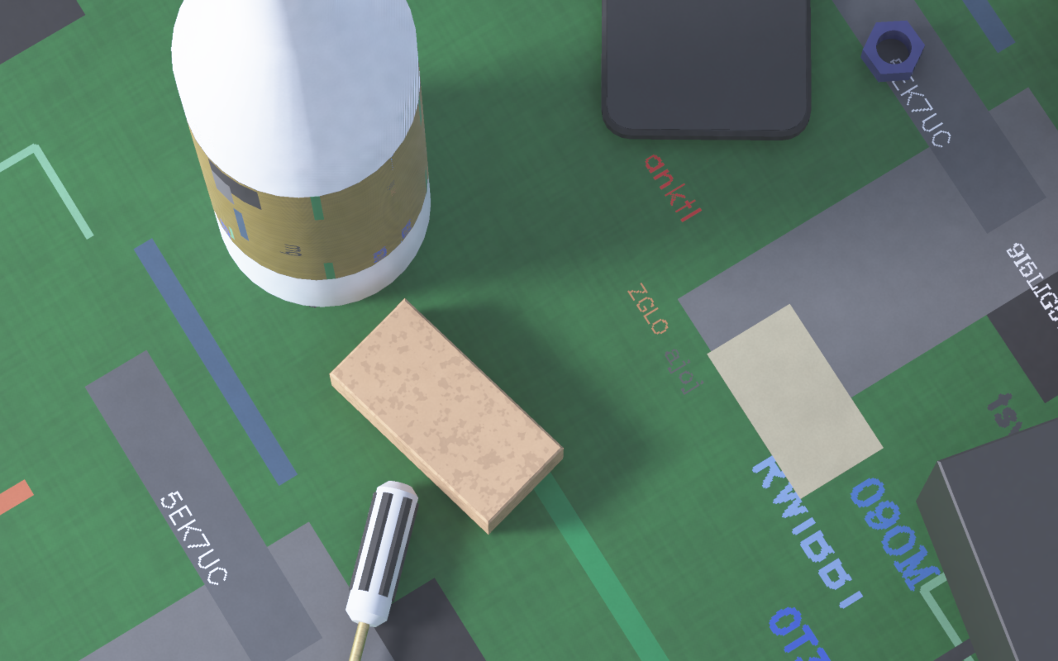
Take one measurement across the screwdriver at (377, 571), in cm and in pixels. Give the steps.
Real size ≈ 1.6 cm
Edges: (355, 566), (399, 577)
Size in the image = √((399 - 355)² + (577 - 566)²) = 45 px
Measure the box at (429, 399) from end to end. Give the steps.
Real size ≈ 7.8 cm
Edges: (365, 338), (528, 493)
Size in the image = √((528 - 365)² + (493 - 338)²) = 225 px
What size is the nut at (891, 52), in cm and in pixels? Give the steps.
Real size ≈ 2.4 cm
Edges: (878, 80), (907, 22)
Size in the image = √((907 - 878)² + (80 - 22)²) = 65 px
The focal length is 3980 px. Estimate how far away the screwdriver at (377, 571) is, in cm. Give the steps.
Distance from the camera = focal length × real size / size in the image = 3980 × 1.6 / 45 = 141.5 cm
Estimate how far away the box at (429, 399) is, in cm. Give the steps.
Distance from the camera = focal length × real size / size in the image = 3980 × 7.8 / 225 = 138.0 cm
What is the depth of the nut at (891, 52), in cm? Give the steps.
Distance from the camera = focal length × real size / size in the image = 3980 × 2.4 / 65 = 147.0 cm
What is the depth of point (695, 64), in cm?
141.5
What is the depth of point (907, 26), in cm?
141.6
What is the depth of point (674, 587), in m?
1.381
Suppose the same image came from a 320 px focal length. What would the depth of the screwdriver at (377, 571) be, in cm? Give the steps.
Distance from the camera = focal length × real size / size in the image = 320 × 1.6 / 45 = 11.4 cm
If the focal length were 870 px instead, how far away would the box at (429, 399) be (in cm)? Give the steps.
Distance from the camera = focal length × real size / size in the image = 870 × 7.8 / 225 = 30.2 cm
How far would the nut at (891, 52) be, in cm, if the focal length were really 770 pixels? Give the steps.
Distance from the camera = focal length × real size / size in the image = 770 × 2.4 / 65 = 28.4 cm
